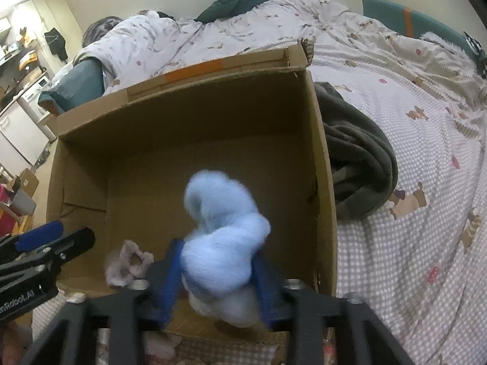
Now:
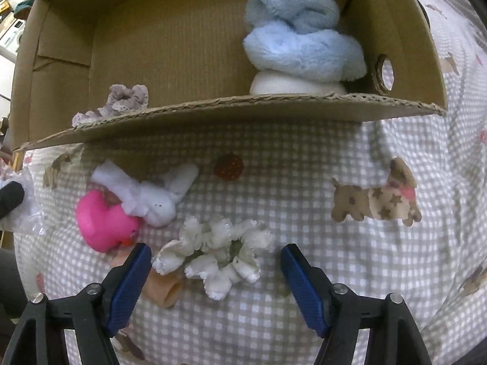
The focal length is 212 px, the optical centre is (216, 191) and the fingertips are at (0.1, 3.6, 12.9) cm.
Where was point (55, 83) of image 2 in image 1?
[78, 229]
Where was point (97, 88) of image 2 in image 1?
[113, 236]
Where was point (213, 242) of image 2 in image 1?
out of view
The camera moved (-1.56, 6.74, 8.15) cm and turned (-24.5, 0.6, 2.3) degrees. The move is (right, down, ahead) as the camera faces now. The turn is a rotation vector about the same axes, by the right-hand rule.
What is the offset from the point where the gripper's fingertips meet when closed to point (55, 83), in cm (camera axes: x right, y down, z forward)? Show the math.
Same point in image 1: (78, 229)
Lens distortion: too large to triangulate
Estimated depth: about 14.9 cm
Right of the camera: about -16.8 cm
Down from the camera: about -11.3 cm
From the fingertips = (right, down, depth) - fingertips = (-16.8, -11.3, 14.9) - (0.1, 3.6, 12.9) = (-16.9, -14.9, 2.0) cm
Would the fingertips close on that exact spot? no
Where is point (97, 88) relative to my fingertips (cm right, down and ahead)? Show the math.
Same point in image 1: (113, 236)
Lens distortion: too large to triangulate
Estimated depth: about 19.0 cm
Right of the camera: about -13.4 cm
Down from the camera: about -11.6 cm
From the fingertips = (right, down, depth) - fingertips = (-13.4, -11.6, 19.0) - (0.1, 3.6, 12.9) = (-13.5, -15.2, 6.1) cm
Would the fingertips close on that exact spot? no
